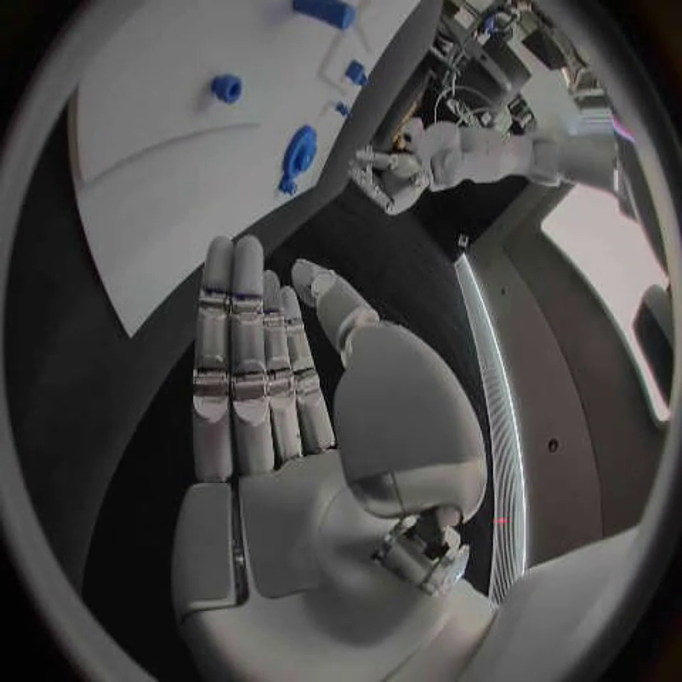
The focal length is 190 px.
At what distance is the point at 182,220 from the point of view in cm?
10.8

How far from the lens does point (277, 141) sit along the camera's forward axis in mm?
158

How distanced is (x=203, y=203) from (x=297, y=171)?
5.60 inches

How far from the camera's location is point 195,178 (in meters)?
0.097

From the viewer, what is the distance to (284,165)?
20.1cm

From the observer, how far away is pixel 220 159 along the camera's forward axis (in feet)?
0.356

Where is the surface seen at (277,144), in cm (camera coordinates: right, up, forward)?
(-6.3, 17.1, 16.0)

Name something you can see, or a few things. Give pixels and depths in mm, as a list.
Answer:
- disc (296, 151): 187 mm

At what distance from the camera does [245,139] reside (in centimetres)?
11.7

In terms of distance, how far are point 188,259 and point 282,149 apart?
14.4 cm

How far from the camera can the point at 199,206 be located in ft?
0.385

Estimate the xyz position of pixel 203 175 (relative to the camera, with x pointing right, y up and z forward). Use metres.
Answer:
(-0.099, 0.099, 0.102)

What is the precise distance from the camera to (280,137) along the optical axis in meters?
0.156
